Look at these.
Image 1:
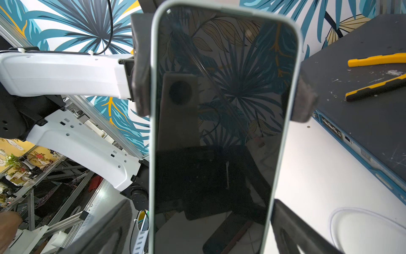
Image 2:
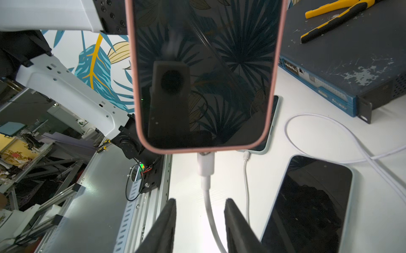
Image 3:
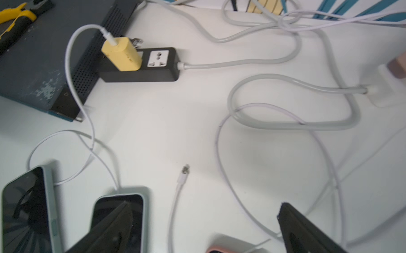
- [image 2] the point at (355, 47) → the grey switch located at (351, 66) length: 4.5 cm
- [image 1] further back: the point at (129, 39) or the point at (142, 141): the point at (142, 141)
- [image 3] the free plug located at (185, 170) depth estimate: 22.3 cm
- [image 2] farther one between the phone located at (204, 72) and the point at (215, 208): the point at (215, 208)
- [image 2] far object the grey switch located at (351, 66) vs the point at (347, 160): the grey switch located at (351, 66)
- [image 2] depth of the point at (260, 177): 25.3 cm
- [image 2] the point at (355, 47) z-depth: 25.2 cm
